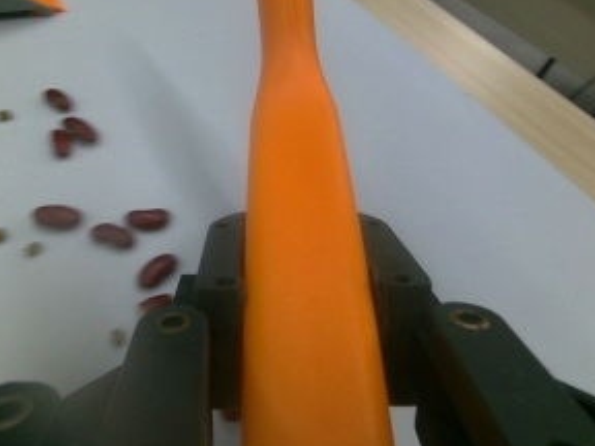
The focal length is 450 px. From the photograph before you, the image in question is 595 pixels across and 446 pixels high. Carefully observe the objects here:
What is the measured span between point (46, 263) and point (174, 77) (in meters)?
0.109

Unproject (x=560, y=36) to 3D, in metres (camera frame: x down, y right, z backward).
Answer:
(-0.468, 0.654, -1.182)

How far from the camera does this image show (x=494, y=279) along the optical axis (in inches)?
6.87

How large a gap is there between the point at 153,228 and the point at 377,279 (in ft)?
0.322

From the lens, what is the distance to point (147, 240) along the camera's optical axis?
5.90 inches

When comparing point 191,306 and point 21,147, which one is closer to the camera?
point 191,306

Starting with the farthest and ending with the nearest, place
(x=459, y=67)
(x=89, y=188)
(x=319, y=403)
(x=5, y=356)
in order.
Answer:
1. (x=459, y=67)
2. (x=89, y=188)
3. (x=5, y=356)
4. (x=319, y=403)

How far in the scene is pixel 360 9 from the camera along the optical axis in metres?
0.280

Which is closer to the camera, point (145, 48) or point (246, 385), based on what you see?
point (246, 385)

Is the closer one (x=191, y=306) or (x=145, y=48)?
(x=191, y=306)

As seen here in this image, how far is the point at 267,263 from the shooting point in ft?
0.257

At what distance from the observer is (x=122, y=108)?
18.5 cm

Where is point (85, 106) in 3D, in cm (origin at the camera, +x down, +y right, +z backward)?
(-4.9, -8.9, -18.2)

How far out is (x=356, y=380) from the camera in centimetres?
6.7

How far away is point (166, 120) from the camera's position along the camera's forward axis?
187mm

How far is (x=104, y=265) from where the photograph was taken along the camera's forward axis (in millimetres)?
141

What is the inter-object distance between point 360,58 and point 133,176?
5.67 inches

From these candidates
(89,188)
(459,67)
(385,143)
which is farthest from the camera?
(459,67)

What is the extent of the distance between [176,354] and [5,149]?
0.468ft

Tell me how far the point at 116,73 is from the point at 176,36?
4.3cm

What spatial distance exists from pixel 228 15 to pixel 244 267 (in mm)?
207

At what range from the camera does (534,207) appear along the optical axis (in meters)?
0.203

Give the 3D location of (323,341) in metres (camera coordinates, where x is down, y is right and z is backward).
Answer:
(0.019, 0.004, -0.071)
